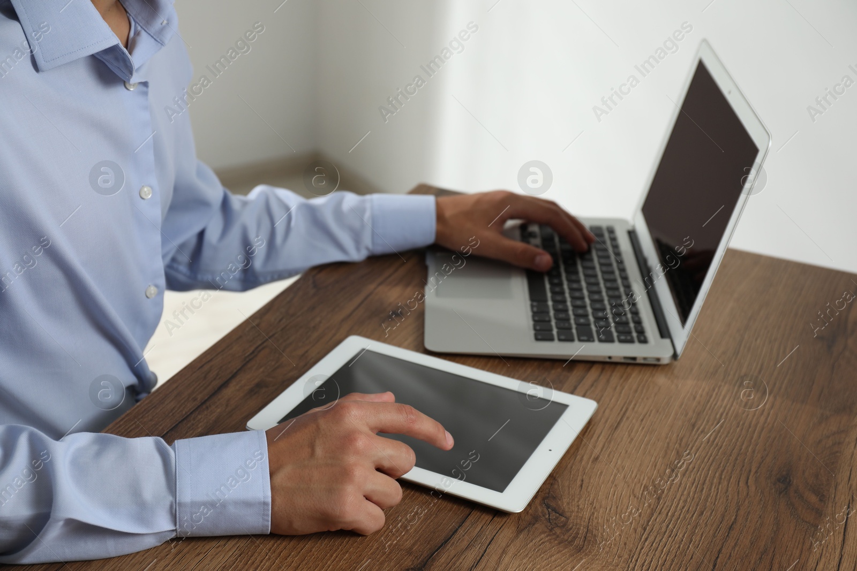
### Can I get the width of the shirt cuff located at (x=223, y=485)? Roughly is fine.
The span of the shirt cuff located at (x=223, y=485) from edge to edge is 7 cm.

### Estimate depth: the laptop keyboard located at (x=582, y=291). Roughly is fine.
The laptop keyboard located at (x=582, y=291) has a depth from the camera of 86 cm.

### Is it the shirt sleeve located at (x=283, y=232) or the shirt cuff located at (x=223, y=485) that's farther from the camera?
Depth comparison of the shirt sleeve located at (x=283, y=232) and the shirt cuff located at (x=223, y=485): the farther is the shirt sleeve.

